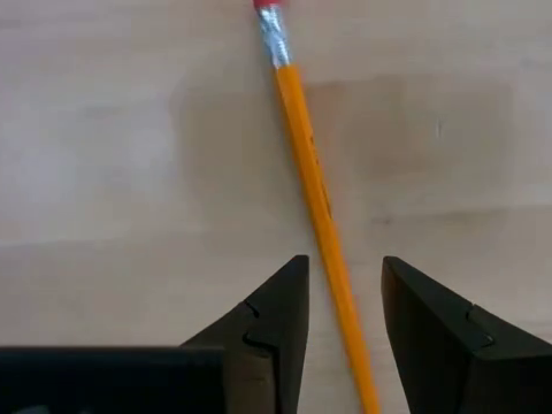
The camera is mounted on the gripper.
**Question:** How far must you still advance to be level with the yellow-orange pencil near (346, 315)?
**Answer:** 0.021 m.

